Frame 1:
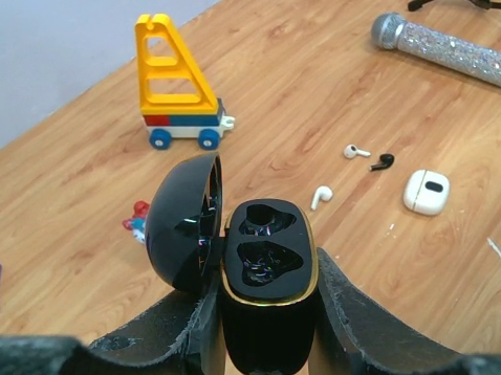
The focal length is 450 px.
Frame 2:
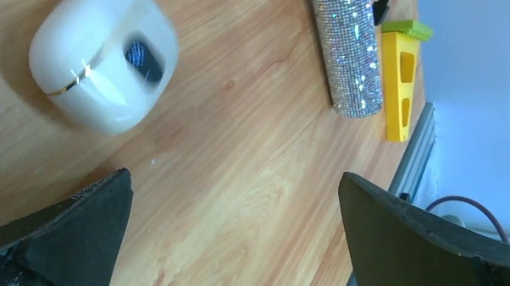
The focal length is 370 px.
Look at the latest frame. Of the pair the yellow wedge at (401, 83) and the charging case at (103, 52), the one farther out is the yellow wedge.
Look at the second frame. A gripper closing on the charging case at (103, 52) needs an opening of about 49mm.
